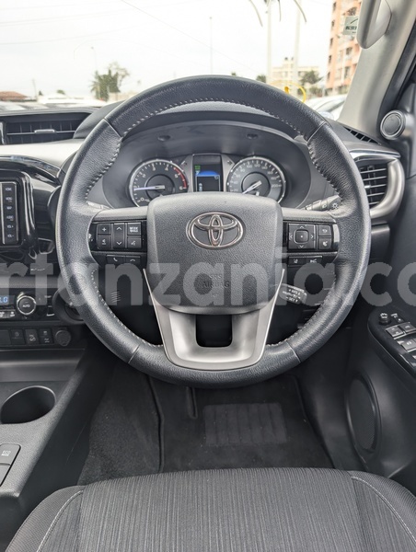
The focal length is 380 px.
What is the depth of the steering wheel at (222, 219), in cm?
49.0
